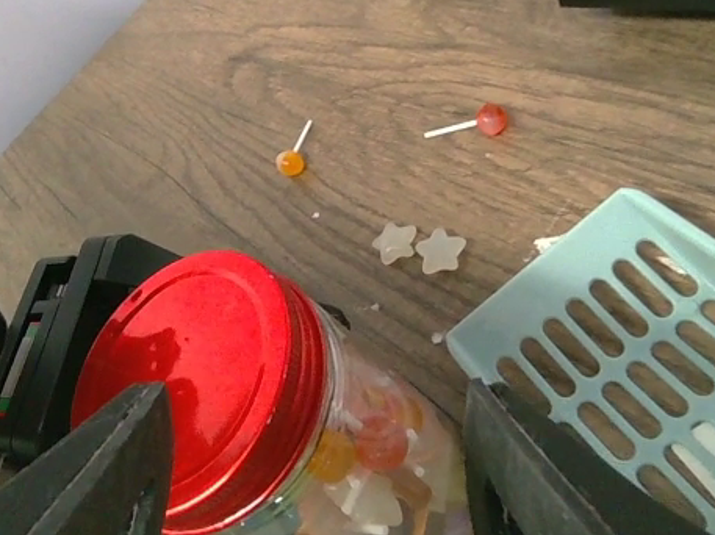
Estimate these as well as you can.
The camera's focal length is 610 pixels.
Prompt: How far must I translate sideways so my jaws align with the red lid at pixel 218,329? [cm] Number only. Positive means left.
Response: +2.2

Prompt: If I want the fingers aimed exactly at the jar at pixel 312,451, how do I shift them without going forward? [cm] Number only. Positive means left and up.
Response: +0.1, -3.1

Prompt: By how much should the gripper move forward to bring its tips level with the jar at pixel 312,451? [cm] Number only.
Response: 2.2

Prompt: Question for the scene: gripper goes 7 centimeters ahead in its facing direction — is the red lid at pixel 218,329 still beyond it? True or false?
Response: false

